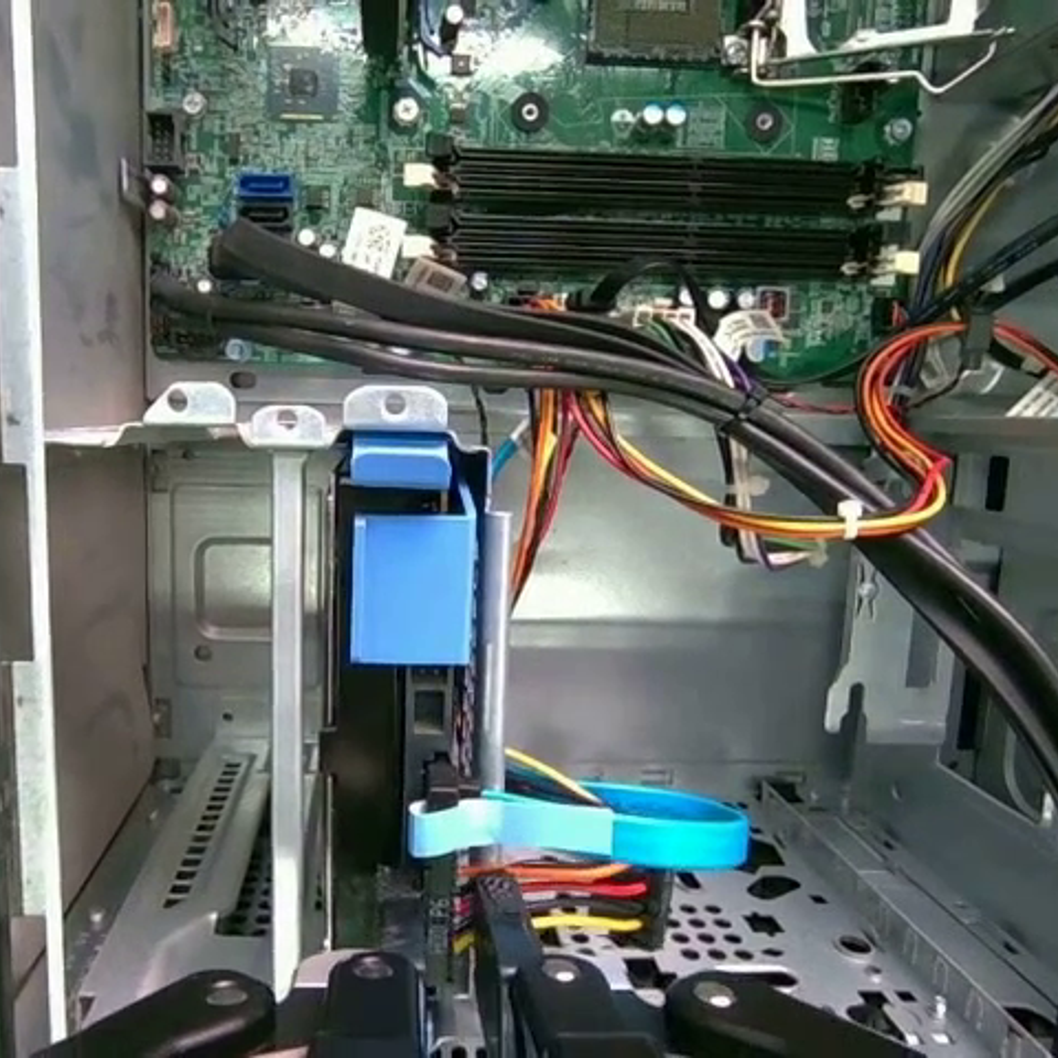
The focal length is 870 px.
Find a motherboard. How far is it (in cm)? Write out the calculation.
Location: (527, 148)
Edges: (144, 111), (901, 206)
Apparent span = √((901 − 144)² + (206 − 111)²) = 763 px
Physical span ≈ 23.3 cm
Depth = focal length × physical span / apparent span = 870 × 23.3 / 763 = 26.6 cm
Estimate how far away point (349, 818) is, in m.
0.160
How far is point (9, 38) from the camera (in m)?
0.128
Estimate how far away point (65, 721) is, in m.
0.215
